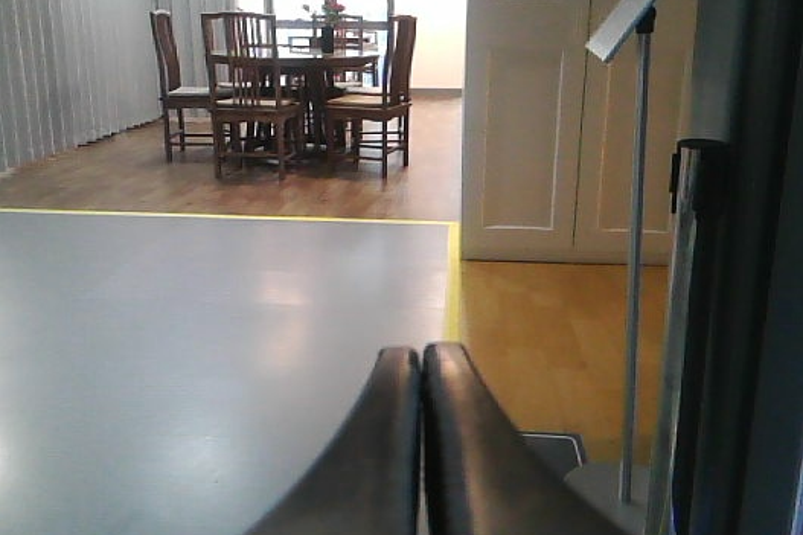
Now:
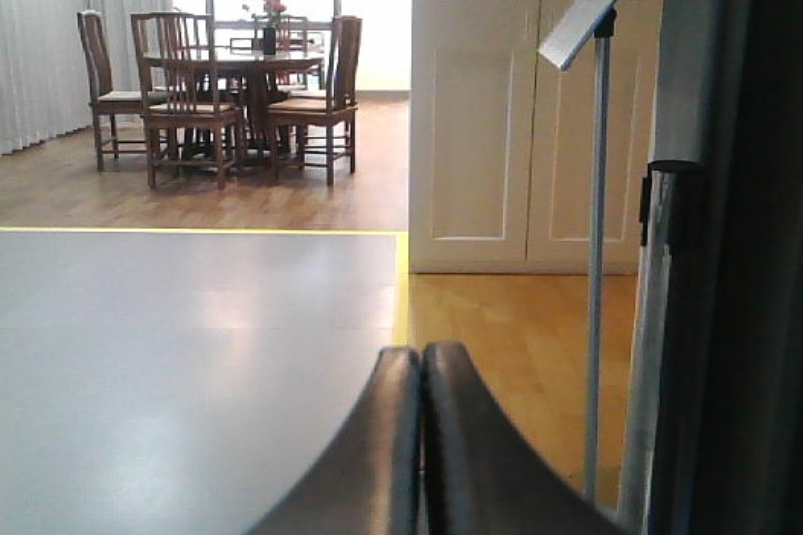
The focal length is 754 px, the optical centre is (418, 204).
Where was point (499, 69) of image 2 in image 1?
[549, 66]
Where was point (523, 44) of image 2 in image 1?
[573, 43]
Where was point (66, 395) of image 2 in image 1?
[150, 358]
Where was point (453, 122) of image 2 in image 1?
[504, 116]
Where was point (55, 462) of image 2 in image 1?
[144, 413]
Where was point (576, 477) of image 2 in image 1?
[615, 443]
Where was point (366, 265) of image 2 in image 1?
[419, 252]
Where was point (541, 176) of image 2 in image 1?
[589, 168]
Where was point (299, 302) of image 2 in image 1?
[357, 283]
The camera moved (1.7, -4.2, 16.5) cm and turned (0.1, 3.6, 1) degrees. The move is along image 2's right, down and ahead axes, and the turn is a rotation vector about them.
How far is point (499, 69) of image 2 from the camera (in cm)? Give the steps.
In image 1: (549, 66)
Lens distortion: small
Without the rotation = (549, 66) rotated by (-0.1, -3.6, -1) degrees = (498, 67)
Parallax in y = 67 - 69 = -2 px, too small to triangulate
Depth by eye: about 294.1 cm
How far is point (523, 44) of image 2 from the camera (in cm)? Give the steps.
In image 1: (573, 43)
Lens distortion: small
Without the rotation = (573, 43) rotated by (-0.1, -3.6, -1) degrees = (521, 44)
Parallax in x = 521 - 523 = -2 px, too small to triangulate
Depth by eye: about 290.8 cm
